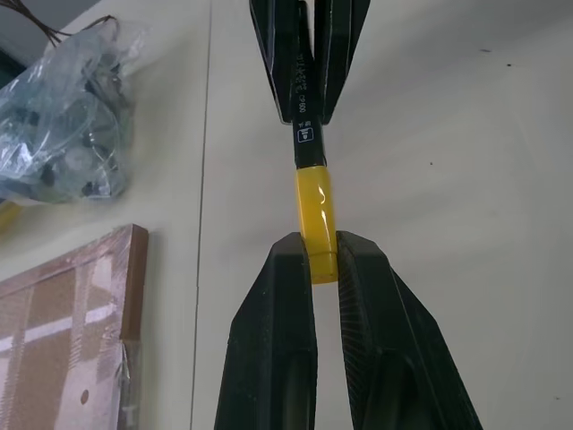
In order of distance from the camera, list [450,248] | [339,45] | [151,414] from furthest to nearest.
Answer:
1. [151,414]
2. [450,248]
3. [339,45]

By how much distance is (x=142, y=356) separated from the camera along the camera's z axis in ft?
0.79

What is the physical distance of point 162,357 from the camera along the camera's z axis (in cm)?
23.4

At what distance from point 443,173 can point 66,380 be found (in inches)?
11.25

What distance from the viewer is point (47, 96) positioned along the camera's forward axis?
0.33m

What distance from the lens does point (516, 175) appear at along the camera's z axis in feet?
0.56

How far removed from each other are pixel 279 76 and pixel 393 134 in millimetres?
120

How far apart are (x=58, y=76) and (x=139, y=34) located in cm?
12.3

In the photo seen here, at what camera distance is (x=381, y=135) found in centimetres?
21.5

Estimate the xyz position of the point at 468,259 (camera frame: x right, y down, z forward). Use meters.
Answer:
(0.087, 0.021, 0.168)

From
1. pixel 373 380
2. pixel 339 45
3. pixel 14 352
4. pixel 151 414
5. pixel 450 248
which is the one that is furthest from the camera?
pixel 14 352

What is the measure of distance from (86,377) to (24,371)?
7.7 cm

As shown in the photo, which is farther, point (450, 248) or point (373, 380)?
point (450, 248)

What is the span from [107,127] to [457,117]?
0.916ft

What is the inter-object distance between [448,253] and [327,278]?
10.3 centimetres

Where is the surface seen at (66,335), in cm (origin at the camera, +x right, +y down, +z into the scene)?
(-16.8, 9.3, 26.8)

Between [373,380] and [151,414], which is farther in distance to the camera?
[151,414]

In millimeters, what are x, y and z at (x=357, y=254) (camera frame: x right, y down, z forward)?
(16, 9, 80)

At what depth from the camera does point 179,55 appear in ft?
1.22

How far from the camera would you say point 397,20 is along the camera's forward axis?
0.792 feet

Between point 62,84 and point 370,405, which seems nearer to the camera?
point 370,405

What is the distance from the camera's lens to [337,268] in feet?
0.32

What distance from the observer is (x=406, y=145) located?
0.20 meters
